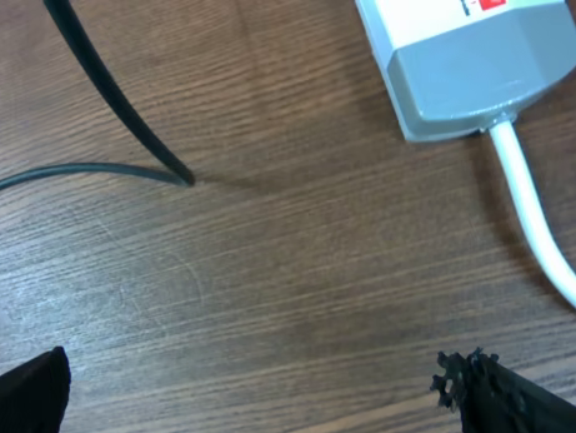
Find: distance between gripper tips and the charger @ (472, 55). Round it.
0.13 metres.
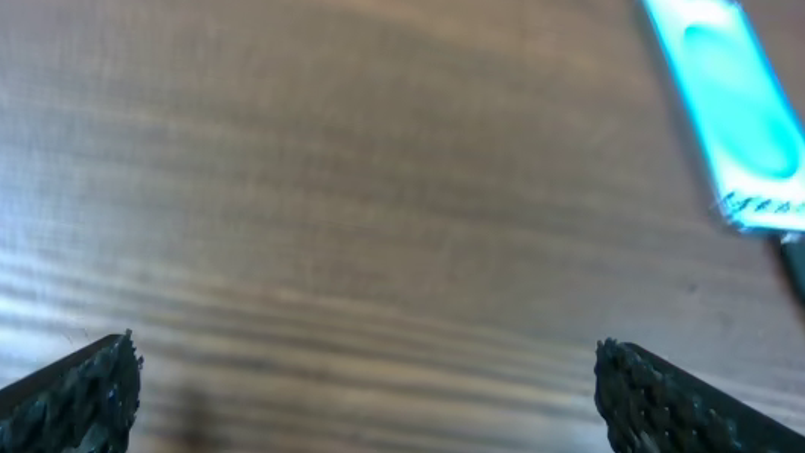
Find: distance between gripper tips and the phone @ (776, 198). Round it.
0.21 metres.
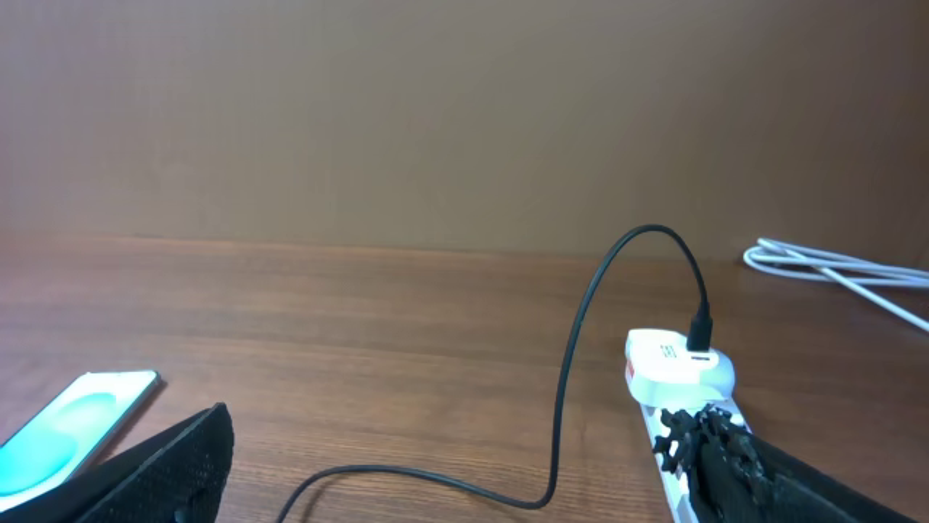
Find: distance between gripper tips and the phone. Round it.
0.37 metres.
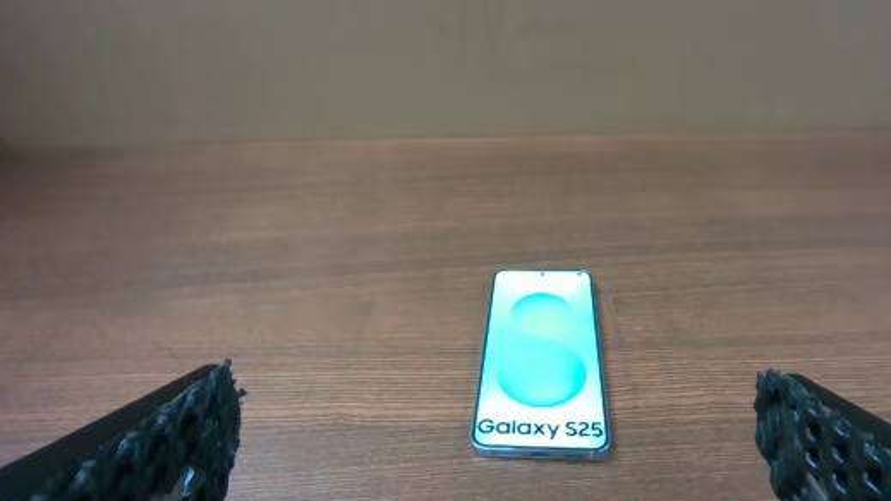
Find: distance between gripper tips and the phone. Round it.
0.21 metres.
